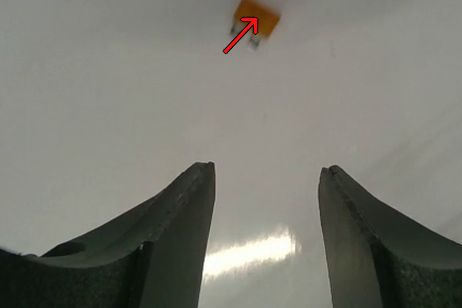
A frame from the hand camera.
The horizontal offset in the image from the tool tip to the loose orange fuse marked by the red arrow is 0.003 meters to the left.
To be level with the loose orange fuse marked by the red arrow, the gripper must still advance 0.074 meters.
